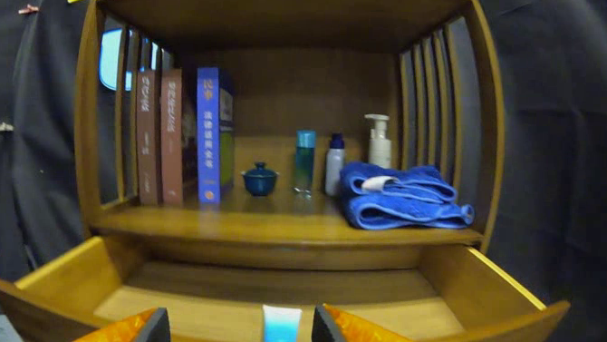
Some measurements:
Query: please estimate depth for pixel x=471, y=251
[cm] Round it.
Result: 33
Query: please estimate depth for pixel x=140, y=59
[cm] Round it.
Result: 44
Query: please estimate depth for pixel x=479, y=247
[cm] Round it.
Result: 33
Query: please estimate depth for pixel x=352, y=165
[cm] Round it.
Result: 46
